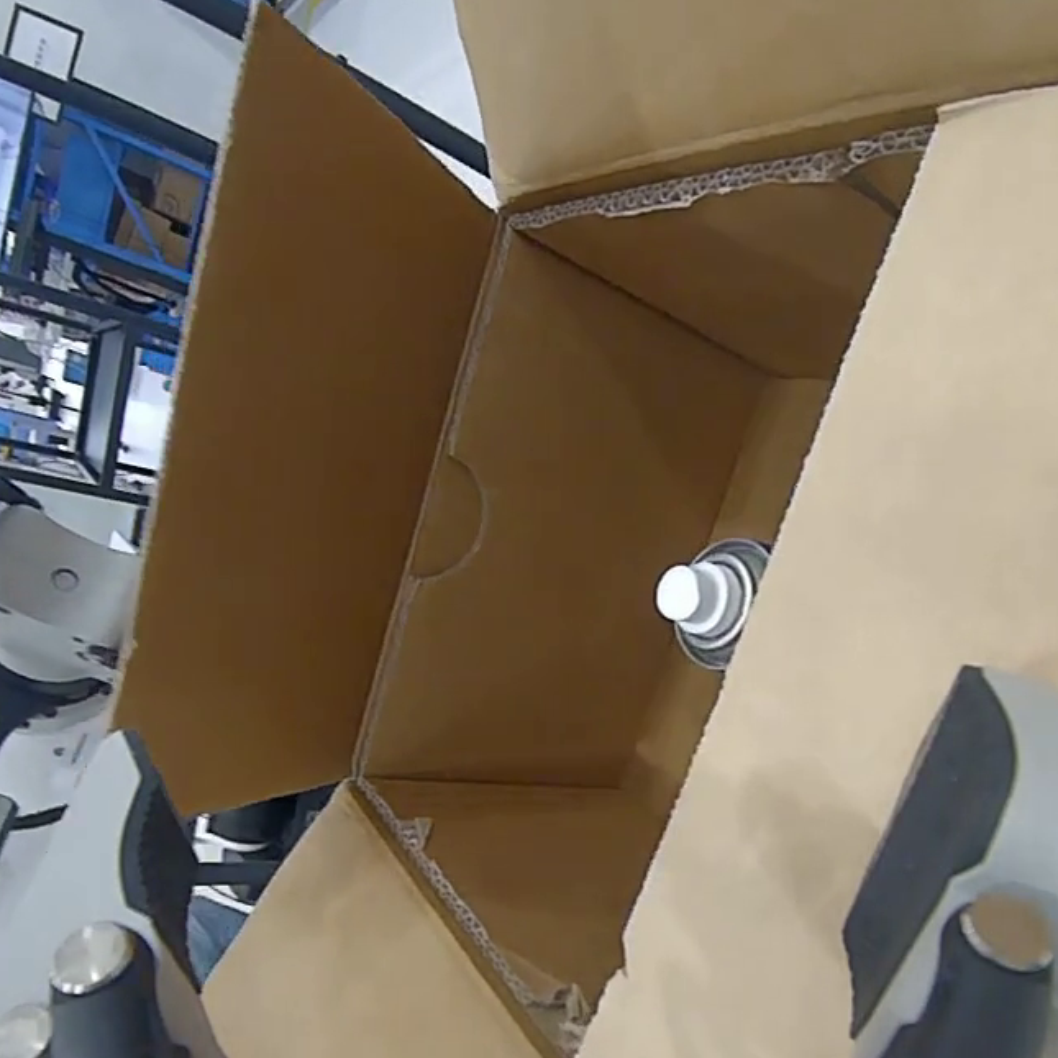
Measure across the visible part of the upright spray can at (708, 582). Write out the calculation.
Real size ≈ 3.6 cm
Edges: (684, 651), (724, 541)
Size in the image = sqrt((724 - 684)^2 + (651 - 541)^2) = 117 px
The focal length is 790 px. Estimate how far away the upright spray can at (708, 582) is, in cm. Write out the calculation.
Distance = focal length * real size / size in the image = 790 * 3.6 / 117 = 24.3 cm
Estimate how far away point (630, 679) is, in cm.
39.0
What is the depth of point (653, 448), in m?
0.352
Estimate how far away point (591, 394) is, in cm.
32.7
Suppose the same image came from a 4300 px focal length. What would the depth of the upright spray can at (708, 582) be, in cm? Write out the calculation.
Distance = focal length * real size / size in the image = 4300 * 3.6 / 117 = 132.3 cm
